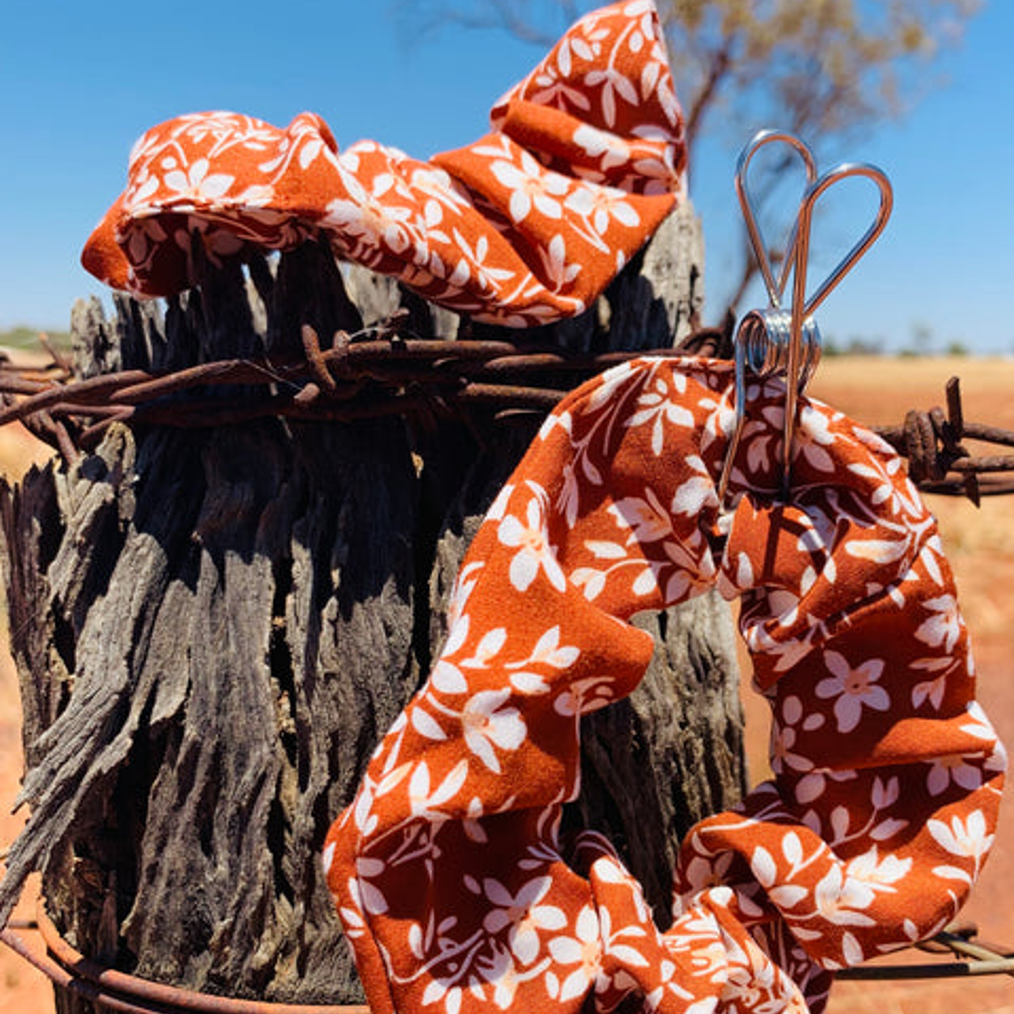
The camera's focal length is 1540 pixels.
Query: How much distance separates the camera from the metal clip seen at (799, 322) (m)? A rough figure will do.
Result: It's about 0.22 m away.
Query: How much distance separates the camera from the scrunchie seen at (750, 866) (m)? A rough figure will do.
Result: It's about 0.24 m away.
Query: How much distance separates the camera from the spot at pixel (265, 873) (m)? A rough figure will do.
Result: It's about 0.27 m away.
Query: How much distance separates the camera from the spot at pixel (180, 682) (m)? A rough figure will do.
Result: It's about 0.28 m away.
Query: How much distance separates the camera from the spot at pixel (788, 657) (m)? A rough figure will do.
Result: It's about 0.24 m away.
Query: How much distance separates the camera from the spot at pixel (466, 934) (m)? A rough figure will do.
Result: It's about 0.23 m away.
